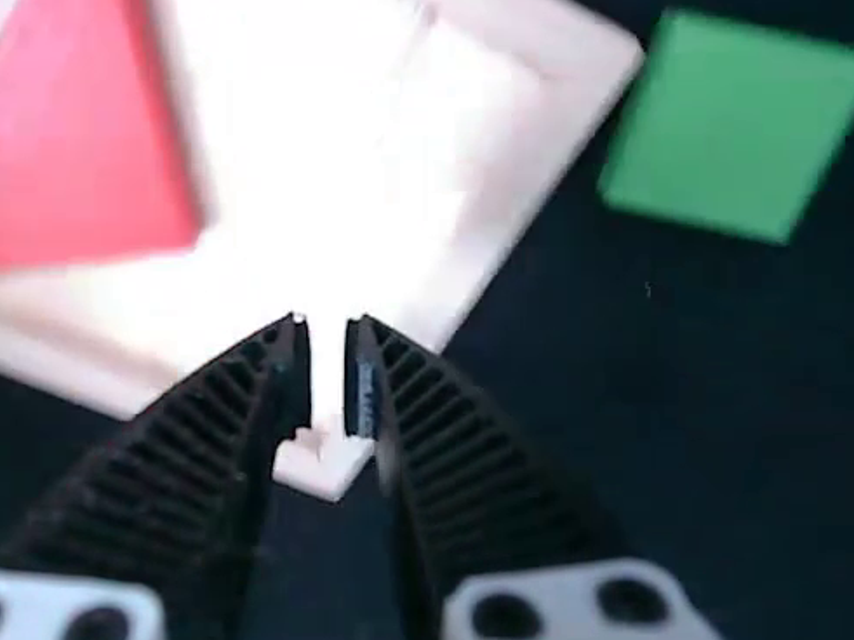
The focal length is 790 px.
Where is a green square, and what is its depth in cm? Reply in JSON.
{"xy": [736, 126], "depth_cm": 14.1}
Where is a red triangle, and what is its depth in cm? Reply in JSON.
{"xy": [60, 126], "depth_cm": 15.1}
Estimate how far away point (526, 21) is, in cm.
14.0
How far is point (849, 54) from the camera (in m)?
0.136
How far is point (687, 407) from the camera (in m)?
0.181
